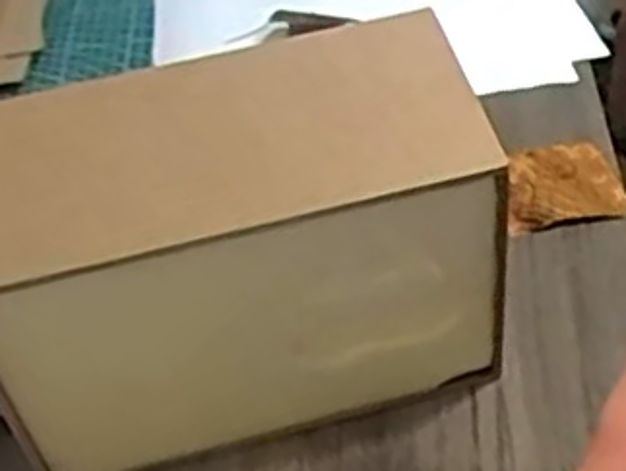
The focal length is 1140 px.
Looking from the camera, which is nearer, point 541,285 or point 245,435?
point 245,435

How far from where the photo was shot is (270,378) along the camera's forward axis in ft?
2.00

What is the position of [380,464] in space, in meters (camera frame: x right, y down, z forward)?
(0.037, 0.126, 0.626)

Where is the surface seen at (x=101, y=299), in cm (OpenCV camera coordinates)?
(-9.7, 3.0, 53.5)

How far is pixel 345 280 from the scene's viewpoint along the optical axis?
56.4 centimetres

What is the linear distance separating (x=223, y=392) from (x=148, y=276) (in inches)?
4.19

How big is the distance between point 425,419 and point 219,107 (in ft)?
0.69

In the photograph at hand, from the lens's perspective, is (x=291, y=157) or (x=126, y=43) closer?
(x=291, y=157)

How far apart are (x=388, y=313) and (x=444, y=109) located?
10.8 cm

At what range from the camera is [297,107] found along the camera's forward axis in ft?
1.86

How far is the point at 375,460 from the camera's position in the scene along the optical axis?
627 mm

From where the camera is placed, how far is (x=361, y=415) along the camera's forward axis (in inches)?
25.24

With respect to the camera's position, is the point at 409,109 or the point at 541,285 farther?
the point at 541,285

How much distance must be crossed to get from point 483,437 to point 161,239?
0.22m

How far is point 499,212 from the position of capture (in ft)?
1.80

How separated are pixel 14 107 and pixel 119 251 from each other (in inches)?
4.05

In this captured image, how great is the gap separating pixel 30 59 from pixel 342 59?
43.6 centimetres

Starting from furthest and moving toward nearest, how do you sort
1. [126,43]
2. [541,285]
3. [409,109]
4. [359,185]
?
[126,43] > [541,285] > [409,109] > [359,185]

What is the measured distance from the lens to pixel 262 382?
611 millimetres

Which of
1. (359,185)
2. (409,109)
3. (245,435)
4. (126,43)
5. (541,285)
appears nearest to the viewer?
(359,185)

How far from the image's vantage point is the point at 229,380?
60.4cm

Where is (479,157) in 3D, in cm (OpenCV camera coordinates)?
(7.8, -3.6, 53.1)

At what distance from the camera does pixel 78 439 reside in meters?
0.61
